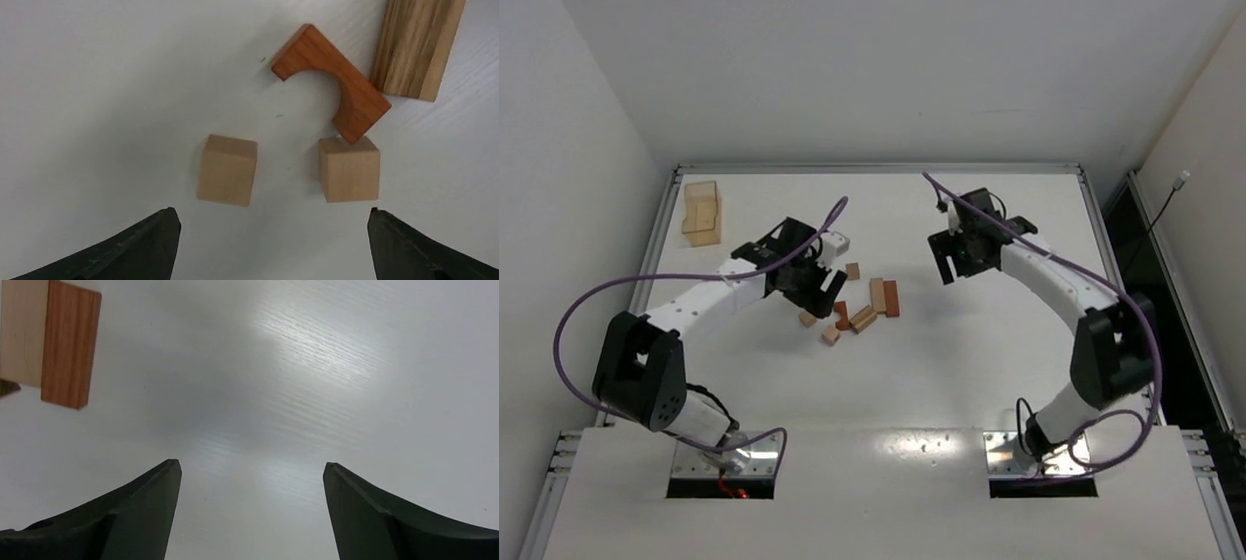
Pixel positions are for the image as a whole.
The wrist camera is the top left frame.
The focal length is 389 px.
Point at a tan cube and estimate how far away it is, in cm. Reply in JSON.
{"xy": [228, 169], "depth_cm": 21.0}
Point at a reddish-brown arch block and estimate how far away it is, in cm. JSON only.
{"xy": [341, 74], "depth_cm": 19.4}
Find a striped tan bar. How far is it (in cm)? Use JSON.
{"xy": [419, 33], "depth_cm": 18.9}
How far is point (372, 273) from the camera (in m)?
0.274
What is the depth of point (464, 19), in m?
0.216
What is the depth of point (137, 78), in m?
0.217
